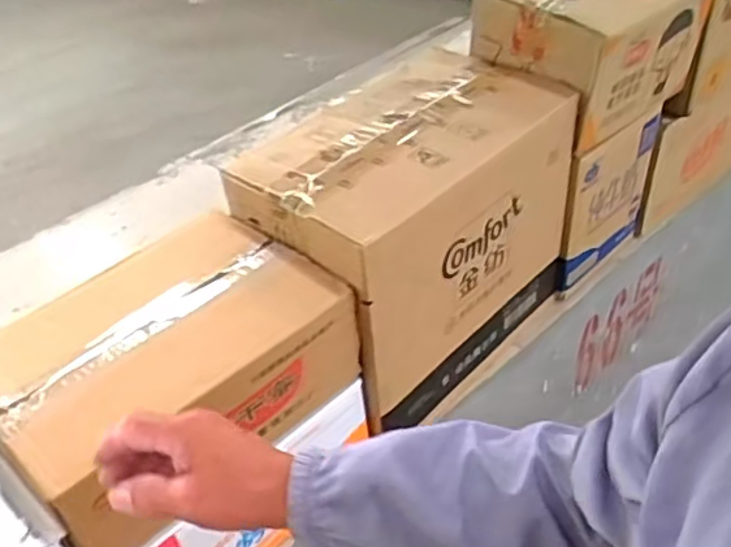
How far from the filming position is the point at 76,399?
0.626 meters

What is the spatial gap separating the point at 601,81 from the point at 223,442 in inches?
24.73

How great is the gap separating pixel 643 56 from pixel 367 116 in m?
0.347

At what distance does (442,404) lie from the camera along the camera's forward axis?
945 mm

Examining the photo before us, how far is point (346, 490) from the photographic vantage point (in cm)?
48.8

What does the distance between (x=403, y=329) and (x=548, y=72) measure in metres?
0.346

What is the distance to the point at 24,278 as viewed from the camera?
1.226 metres

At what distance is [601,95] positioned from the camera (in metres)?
0.899

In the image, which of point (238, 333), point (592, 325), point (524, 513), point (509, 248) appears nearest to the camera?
point (524, 513)

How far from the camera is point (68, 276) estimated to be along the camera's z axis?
124.4 centimetres

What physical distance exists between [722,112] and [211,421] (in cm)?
100.8

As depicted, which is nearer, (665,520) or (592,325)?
(665,520)

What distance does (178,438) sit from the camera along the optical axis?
0.493 meters

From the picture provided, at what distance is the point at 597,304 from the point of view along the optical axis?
3.830 feet

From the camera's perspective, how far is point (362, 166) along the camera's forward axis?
2.556 feet

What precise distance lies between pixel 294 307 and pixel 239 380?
0.091 m

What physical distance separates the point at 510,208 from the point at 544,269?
17.3 centimetres

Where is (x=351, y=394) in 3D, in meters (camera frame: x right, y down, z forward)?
(-0.015, 0.130, 0.806)

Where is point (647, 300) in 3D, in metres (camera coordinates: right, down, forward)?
(0.487, 0.047, 1.303)

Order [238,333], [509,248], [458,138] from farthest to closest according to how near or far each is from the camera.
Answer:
[509,248] → [458,138] → [238,333]

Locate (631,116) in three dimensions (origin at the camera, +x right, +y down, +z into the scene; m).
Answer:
(0.342, -0.202, 0.980)

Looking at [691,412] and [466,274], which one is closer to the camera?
[691,412]
